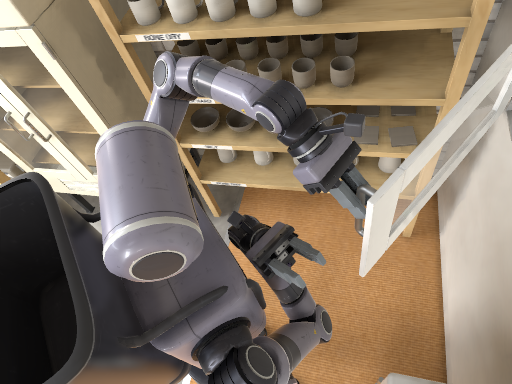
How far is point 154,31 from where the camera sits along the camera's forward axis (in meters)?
1.185

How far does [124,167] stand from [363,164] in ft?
4.799

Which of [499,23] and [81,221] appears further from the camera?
[499,23]

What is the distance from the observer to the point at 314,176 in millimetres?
513

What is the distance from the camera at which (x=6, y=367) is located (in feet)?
1.924

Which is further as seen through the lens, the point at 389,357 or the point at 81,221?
the point at 389,357

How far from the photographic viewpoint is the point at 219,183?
6.227 feet

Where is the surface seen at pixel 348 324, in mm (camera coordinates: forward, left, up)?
(1741, -453, -649)

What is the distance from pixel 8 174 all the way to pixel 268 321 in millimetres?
1839

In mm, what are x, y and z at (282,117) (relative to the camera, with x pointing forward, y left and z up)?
(495, -37, 104)

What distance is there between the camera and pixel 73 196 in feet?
7.528

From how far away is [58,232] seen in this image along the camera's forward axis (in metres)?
0.530

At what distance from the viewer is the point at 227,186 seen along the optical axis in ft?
7.753

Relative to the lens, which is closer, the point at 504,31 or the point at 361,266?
the point at 361,266

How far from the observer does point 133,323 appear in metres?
0.589

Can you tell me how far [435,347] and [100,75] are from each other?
1.863 meters

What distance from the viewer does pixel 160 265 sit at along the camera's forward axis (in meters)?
0.468

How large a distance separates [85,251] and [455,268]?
1.524 m

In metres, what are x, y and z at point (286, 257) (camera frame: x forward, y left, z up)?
(0.661, -0.057, -0.122)

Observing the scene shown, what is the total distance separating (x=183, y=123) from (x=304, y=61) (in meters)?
0.716

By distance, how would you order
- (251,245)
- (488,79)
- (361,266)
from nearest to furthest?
(488,79)
(361,266)
(251,245)

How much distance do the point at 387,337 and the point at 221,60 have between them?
57.80 inches

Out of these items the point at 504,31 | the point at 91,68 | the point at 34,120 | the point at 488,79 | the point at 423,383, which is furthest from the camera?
the point at 34,120
